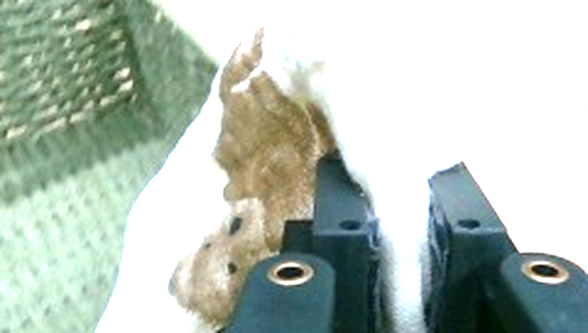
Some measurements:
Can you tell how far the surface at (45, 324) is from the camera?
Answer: 0.280m
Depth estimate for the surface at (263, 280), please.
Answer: 0.073m
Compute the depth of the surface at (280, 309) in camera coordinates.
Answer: 0.067m
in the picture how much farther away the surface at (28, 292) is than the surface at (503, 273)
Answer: 0.220m
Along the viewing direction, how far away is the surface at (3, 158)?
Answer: 0.343m
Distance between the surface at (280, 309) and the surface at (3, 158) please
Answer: 0.327m
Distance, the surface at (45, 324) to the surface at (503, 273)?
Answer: 0.269m
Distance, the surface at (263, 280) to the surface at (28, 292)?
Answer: 0.261m
